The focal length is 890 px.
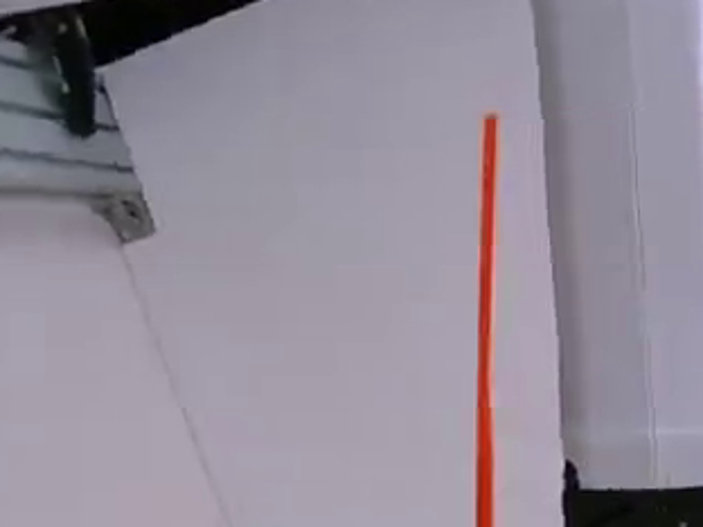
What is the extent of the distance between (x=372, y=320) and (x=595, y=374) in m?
0.55

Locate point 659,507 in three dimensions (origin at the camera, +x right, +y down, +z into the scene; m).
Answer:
(0.086, 0.069, 0.236)

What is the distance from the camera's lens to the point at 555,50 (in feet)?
0.82

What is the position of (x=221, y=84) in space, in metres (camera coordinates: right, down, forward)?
(-0.112, -0.158, 0.829)

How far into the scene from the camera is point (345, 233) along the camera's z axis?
2.627 ft

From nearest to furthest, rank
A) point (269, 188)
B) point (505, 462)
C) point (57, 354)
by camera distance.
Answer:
point (57, 354) < point (505, 462) < point (269, 188)

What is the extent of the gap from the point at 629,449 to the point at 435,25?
0.59 metres

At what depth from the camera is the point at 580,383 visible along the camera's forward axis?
24.8 cm

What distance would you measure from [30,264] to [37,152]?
86 millimetres

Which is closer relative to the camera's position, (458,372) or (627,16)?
(627,16)

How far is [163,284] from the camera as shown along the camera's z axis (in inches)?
33.44

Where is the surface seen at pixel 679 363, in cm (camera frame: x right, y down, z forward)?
(9.2, 2.8, 23.7)

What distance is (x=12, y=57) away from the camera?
738mm

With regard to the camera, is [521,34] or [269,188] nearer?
[521,34]

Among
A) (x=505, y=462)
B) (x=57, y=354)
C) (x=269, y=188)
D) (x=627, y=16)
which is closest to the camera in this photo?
(x=627, y=16)

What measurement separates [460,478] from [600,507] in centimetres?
55.2

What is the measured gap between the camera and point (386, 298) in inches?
31.17

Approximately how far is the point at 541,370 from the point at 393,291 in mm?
149

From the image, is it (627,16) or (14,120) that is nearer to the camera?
(627,16)

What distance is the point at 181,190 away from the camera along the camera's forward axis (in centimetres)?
84.3

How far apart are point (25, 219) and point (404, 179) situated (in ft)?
1.00

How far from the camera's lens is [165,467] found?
31.06 inches

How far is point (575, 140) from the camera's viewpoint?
0.810ft
